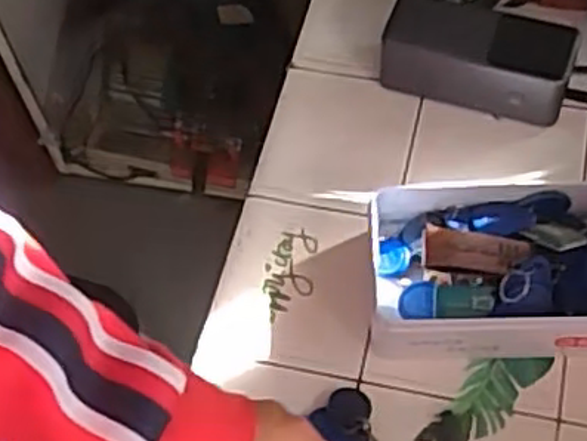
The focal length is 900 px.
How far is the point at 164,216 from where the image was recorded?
1.474 meters

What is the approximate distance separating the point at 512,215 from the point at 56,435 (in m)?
0.328

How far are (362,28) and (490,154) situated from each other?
14.8cm

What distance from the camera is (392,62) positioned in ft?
2.084

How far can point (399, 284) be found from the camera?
56.7 centimetres

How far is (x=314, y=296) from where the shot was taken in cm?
57.3

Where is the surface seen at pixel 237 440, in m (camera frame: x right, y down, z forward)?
(-0.023, 0.089, 0.359)

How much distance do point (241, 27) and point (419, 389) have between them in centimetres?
98.4

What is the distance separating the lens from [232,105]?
4.793 feet

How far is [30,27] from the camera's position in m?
1.315

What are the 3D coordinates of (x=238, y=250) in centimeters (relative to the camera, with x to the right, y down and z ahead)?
(-3.6, 2.1, 59.3)

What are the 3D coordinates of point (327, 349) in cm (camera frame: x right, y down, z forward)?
(2.1, 8.0, 54.9)

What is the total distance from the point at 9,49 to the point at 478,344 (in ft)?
3.274

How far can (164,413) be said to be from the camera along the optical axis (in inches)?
13.65

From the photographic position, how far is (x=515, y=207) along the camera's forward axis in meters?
0.563

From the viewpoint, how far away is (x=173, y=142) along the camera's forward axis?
1.401 m

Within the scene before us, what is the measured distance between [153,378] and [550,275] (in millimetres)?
277

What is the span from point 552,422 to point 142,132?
1008mm
